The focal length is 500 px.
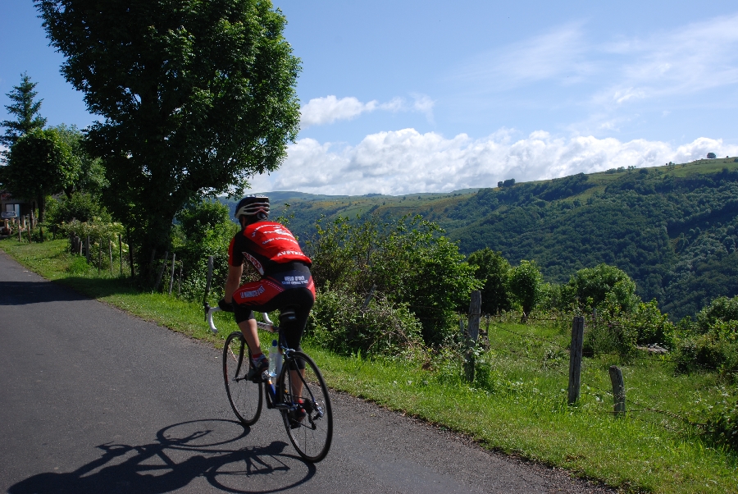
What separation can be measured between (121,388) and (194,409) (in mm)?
1320

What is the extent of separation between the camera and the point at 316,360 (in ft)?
25.2

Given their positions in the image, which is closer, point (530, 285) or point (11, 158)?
point (11, 158)

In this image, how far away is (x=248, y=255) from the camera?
439 centimetres

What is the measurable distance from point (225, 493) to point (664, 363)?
78.0 feet

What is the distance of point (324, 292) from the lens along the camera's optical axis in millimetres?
12305

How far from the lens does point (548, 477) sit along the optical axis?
4.06 m

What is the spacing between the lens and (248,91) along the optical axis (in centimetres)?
1608

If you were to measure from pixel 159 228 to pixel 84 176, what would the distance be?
3355 centimetres

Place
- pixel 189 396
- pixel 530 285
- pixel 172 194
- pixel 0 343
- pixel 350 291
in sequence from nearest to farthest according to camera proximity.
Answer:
pixel 189 396, pixel 0 343, pixel 350 291, pixel 172 194, pixel 530 285

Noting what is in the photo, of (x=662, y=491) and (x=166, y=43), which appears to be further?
(x=166, y=43)

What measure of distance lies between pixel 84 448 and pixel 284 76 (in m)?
15.0

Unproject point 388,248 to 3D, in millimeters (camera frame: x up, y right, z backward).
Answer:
(-37, 584, -15164)

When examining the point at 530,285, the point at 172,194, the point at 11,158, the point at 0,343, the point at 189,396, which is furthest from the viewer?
the point at 530,285

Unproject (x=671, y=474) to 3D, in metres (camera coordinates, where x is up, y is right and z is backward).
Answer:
(-1.82, 2.43, -4.01)

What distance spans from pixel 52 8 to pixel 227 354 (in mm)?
16394

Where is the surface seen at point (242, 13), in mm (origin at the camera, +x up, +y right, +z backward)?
(7640, -4149, -16391)

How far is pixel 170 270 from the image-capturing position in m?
17.0

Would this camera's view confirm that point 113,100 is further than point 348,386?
Yes

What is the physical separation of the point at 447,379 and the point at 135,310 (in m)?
8.11

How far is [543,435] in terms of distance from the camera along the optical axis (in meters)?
4.80

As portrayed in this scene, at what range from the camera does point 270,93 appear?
16984 millimetres

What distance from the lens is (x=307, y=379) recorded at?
4586mm
